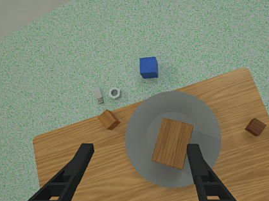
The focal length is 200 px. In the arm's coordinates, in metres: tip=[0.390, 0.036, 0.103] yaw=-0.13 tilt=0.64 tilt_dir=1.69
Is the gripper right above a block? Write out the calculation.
Block: pixel (172, 143)
Going straight down, the gripper lands at: (168, 148)
Error right in the picture ≈ 0.007 m
Error up in the picture ≈ 0.008 m
Picture right, in the arm's axes = (cos(yaw), sin(yaw)) = (cos(-0.13), sin(-0.13)) = (0.992, -0.130)
Picture up, in the arm's axes = (-sin(yaw), cos(yaw)) = (0.130, 0.992)
Move = error right · picture right + error up · picture up = 0.007 · (0.992, -0.130) + 0.008 · (0.130, 0.992) = (0.008, 0.007) m
Target = tip + move = (0.390, 0.036) + (0.008, 0.007) = (0.398, 0.043) m
Length of the move = √(0.008² + 0.007²) = 0.011 m
Lined up (within 0.02 m)? 0.011 < 0.02, so yes
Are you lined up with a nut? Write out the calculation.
Nut: pixel (113, 91)
Going straight down, the gripper lands at: (168, 148)
Error right in the picture ≈ -0.138 m
Error up in the picture ≈ 0.131 m
Picture right, in the arm's axes = (cos(yaw), sin(yaw)) = (cos(-0.13), sin(-0.13)) = (0.992, -0.130)
Picture up, in the arm's axes = (-sin(yaw), cos(yaw)) = (0.130, 0.992)
Move = error right · picture right + error up · picture up = -0.138 · (0.992, -0.130) + 0.131 · (0.130, 0.992) = (-0.120, 0.148) m
Target = tip + move = (0.390, 0.036) + (-0.120, 0.148) = (0.270, 0.184) m
Length of the move = √((-0.120)² + 0.148²) = 0.191 m
Lined up (within 0.02 m)? 0.191 ≥ 0.02, so no
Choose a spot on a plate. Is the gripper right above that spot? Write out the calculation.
Plate: pixel (148, 130)
Going straight down, the gripper lands at: (168, 148)
Error right in the picture ≈ -0.053 m
Error up in the picture ≈ 0.040 m
Picture right, in the arm's axes = (cos(yaw), sin(yaw)) = (cos(-0.13), sin(-0.13)) = (0.992, -0.130)
Picture up, in the arm's axes = (-sin(yaw), cos(yaw)) = (0.130, 0.992)
Move = error right · picture right + error up · picture up = -0.053 · (0.992, -0.130) + 0.040 · (0.130, 0.992) = (-0.047, 0.047) m
Target = tip + move = (0.390, 0.036) + (-0.047, 0.047) = (0.343, 0.083) m
Length of the move = √((-0.047)² + 0.047²) = 0.066 m
Lined up (within 0.02 m)? 0.066 ≥ 0.02, so no
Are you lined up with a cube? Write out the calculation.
Cube: pixel (255, 127)
Going straight down, the gripper lands at: (168, 148)
Error right in the picture ≈ 0.165 m
Error up in the picture ≈ 0.042 m
Picture right, in the arm's axes = (cos(yaw), sin(yaw)) = (cos(-0.13), sin(-0.13)) = (0.992, -0.130)
Picture up, in the arm's axes = (-sin(yaw), cos(yaw)) = (0.130, 0.992)
Move = error right · picture right + error up · picture up = 0.165 · (0.992, -0.130) + 0.042 · (0.130, 0.992) = (0.169, 0.020) m
Target = tip + move = (0.390, 0.036) + (0.169, 0.020) = (0.559, 0.056) m
Length of the move = √(0.169² + 0.020²) = 0.170 m
Lined up (within 0.02 m)? 0.170 ≥ 0.02, so no
